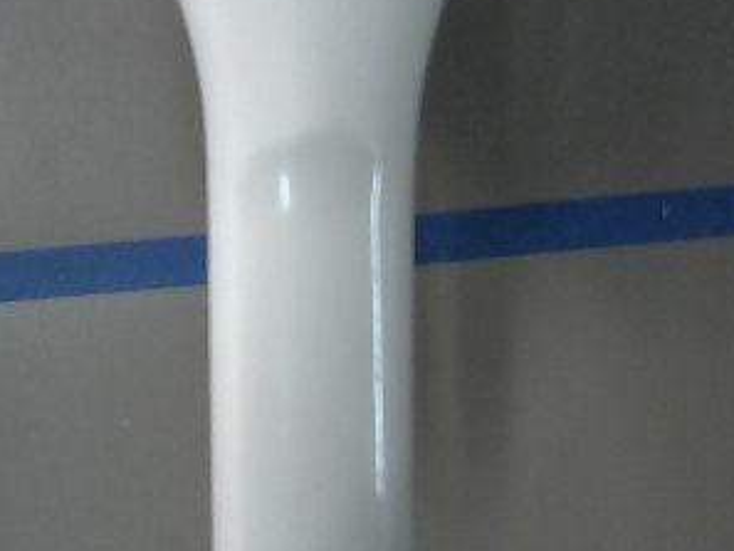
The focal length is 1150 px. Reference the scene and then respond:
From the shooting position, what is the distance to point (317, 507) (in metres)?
0.130

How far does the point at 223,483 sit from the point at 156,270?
0.067 metres

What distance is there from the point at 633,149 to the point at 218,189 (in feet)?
0.299

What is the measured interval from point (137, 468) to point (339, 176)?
0.107 m

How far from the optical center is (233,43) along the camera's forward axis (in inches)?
4.88

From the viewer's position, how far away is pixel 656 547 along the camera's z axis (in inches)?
9.47

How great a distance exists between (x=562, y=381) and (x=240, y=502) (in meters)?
0.099

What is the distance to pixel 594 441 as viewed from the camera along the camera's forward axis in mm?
226

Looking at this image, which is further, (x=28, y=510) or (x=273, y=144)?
(x=28, y=510)

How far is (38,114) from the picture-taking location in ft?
0.583

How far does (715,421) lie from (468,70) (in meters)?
0.088

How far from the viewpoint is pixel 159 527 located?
0.721 ft

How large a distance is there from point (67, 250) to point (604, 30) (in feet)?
0.309

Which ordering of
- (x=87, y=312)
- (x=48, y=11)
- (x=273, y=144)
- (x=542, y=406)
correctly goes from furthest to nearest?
(x=542, y=406) → (x=87, y=312) → (x=48, y=11) → (x=273, y=144)

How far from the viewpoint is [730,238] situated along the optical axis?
0.687 feet

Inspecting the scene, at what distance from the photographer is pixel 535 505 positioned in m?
0.231

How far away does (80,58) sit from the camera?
0.175 m

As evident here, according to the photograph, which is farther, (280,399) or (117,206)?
(117,206)

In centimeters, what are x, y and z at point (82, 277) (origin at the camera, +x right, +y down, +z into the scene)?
(-4.8, 0.1, 19.2)

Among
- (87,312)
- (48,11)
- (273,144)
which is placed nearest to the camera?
(273,144)

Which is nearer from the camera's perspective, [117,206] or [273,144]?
[273,144]

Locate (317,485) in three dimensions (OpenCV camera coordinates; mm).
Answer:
(-6, 24, 130)

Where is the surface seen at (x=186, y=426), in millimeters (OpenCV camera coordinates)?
(-33, 28, 210)
